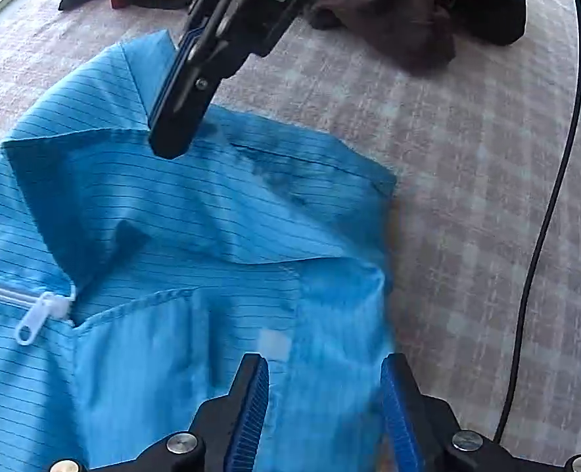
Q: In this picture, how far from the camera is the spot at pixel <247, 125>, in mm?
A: The depth is 224 mm.
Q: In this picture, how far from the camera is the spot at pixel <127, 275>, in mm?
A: The depth is 201 mm.
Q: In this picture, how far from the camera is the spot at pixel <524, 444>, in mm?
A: The depth is 185 mm.
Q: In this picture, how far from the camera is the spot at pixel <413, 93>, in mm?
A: The depth is 293 mm.
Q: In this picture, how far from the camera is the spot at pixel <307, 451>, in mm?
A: The depth is 168 mm.
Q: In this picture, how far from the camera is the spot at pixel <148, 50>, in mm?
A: The depth is 206 mm.
